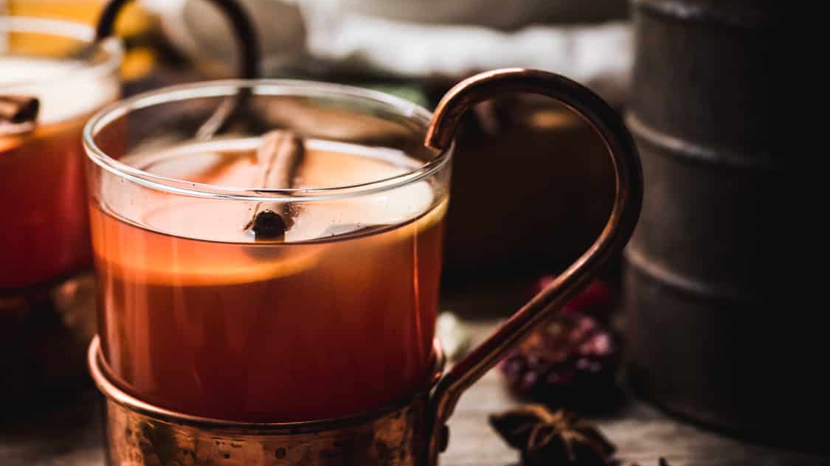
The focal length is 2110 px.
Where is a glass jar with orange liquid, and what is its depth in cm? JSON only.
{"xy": [288, 305], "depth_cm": 48.4}
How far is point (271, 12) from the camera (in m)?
0.733
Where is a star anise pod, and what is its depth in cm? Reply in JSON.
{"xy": [555, 442], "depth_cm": 54.3}
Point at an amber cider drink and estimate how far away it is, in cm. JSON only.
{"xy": [267, 290], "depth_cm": 48.3}
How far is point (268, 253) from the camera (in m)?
0.481
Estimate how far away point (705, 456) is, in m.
0.548
